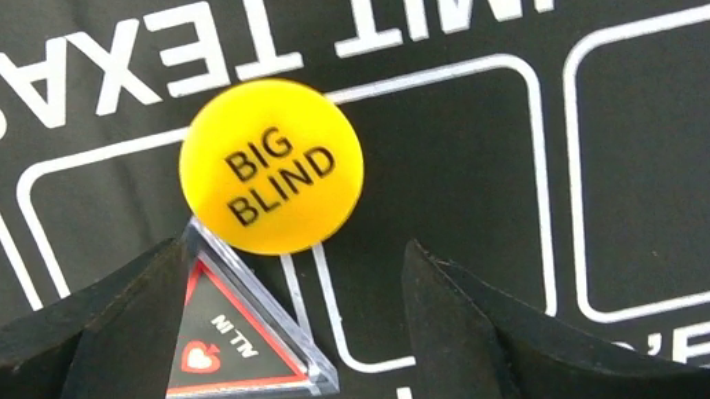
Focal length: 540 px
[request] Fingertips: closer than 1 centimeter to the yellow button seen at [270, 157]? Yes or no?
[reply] No
